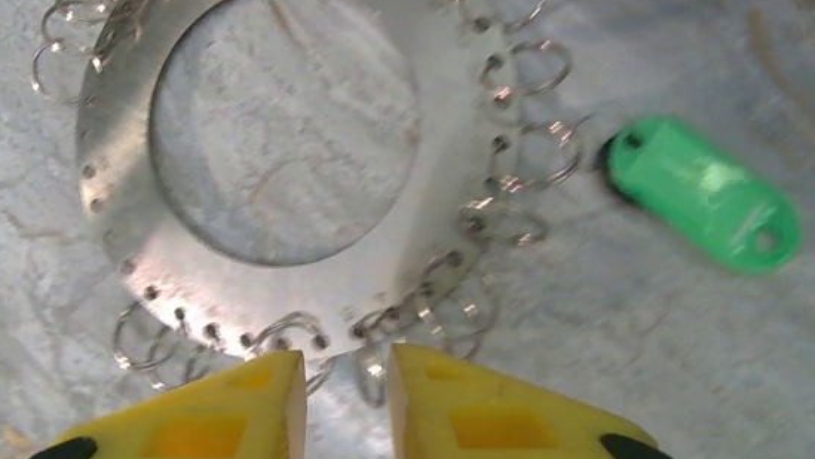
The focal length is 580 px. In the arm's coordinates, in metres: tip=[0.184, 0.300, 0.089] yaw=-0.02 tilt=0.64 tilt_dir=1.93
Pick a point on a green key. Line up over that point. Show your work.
Green key: at (698, 195)
Going straight down, the gripper lands at: (415, 318)
Offset right in the picture ≈ 0.072 m
Offset up in the picture ≈ 0.030 m
Picture right, in the arm's axes = (cos(yaw), sin(yaw)) = (cos(-0.02), sin(-0.02)) = (1.000, -0.020)
Picture up, in the arm's axes = (-sin(yaw), cos(yaw)) = (0.020, 1.000)
Move = offset right × picture right + offset up × picture up = 0.072 × (1.000, -0.020) + 0.030 × (0.020, 1.000) = (0.073, 0.029) m
New position = tip + move = (0.184, 0.300) + (0.073, 0.029) = (0.257, 0.329) m
Distance to move = √(0.073² + 0.029²) = 0.079 m
Lined up before the move (within 0.02 m)? 0.079 ≥ 0.02, so no
